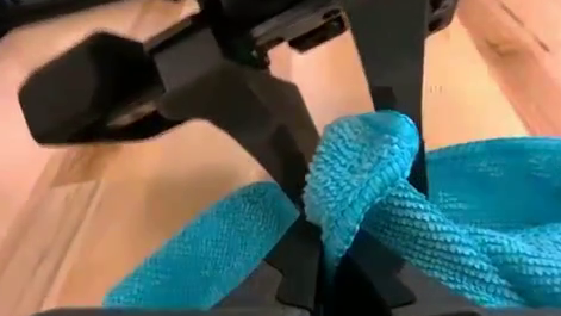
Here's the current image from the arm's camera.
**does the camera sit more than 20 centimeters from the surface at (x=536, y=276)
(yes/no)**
No.

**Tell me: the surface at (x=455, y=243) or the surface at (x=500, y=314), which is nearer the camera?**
The surface at (x=500, y=314) is nearer.

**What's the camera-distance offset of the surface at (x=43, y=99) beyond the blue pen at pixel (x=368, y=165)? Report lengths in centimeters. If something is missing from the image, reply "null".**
null

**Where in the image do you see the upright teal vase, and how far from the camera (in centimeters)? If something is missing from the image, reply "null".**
null

